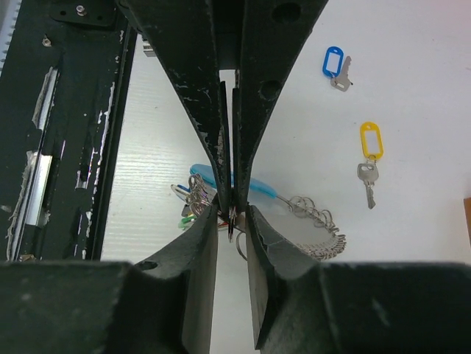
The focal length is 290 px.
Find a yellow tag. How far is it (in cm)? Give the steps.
Location: (370, 134)
Opposite edges: (368, 121), (374, 160)
Apparent size = √((374 − 368)² + (160 − 121)²) = 39 px
Real size ≈ 4.9 cm
Distance from the camera = focal length × real size / apparent size = 290 × 4.9 / 39 = 36.4 cm
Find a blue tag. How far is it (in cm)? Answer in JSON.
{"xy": [334, 55], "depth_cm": 36.4}
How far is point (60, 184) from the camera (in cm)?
28.2
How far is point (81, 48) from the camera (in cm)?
32.0
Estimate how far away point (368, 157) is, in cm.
33.2
